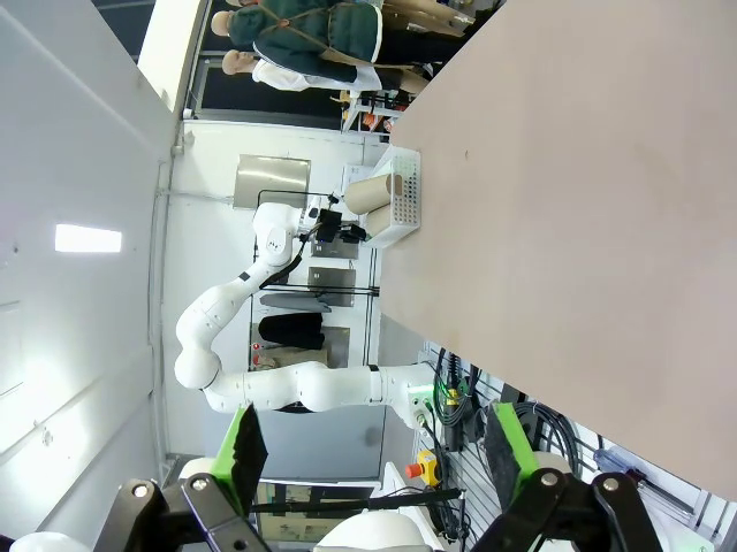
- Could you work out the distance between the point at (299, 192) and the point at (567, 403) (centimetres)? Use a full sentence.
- Going straight from the point at (299, 192) to the point at (567, 403) covers 411.8 centimetres.
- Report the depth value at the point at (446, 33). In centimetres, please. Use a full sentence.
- The camera is separated from the point at (446, 33) by 212.6 centimetres.
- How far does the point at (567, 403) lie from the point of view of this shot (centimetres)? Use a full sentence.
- The point at (567, 403) appears at a camera distance of 41.5 centimetres.
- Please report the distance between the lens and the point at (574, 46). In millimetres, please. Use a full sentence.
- The z-distance from the camera to the point at (574, 46) is 394 millimetres.
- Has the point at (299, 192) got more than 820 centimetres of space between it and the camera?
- no
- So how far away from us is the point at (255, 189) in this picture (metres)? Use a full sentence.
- Looking through the camera, the point at (255, 189) is about 4.166 metres away.
